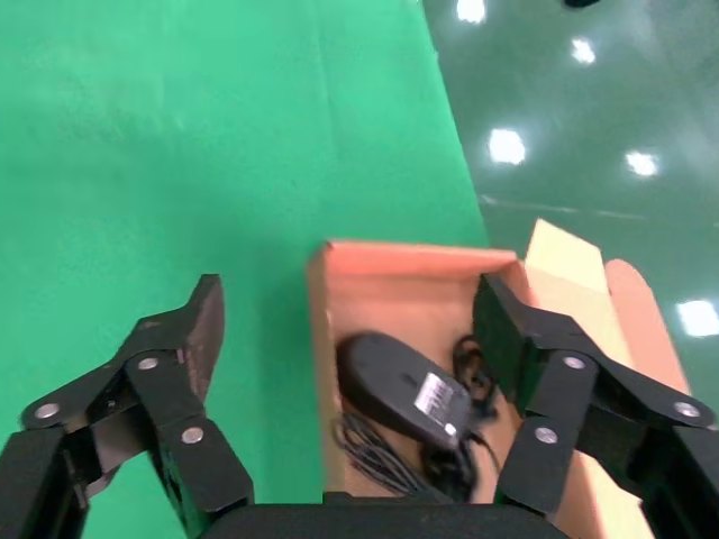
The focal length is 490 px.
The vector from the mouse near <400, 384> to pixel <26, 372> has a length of 262 mm.
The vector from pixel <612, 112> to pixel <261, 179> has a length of 1779 mm.
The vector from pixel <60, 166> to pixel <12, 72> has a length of 104 mm.
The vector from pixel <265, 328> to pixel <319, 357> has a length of 52 mm.
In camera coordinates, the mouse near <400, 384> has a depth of 370 mm.
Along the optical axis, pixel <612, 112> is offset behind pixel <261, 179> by 1388 mm.
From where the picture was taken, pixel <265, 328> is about 393 mm away.
